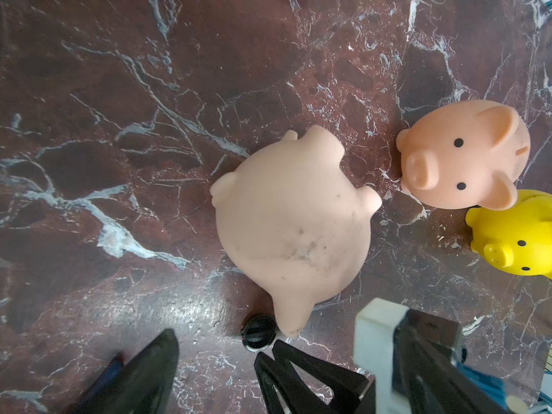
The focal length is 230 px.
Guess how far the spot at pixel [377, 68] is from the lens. Maybe 25.5 cm.
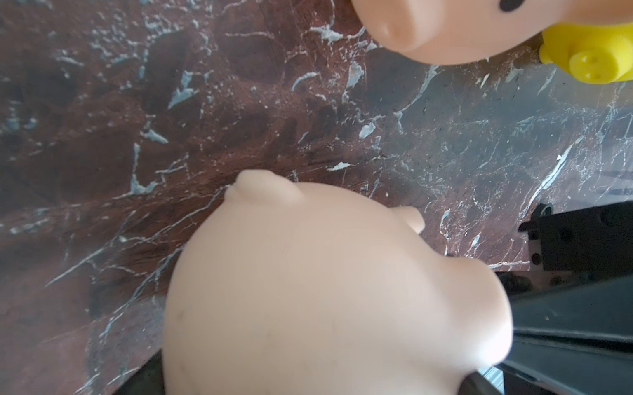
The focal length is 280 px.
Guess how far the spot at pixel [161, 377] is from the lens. Maybe 8.3 cm.
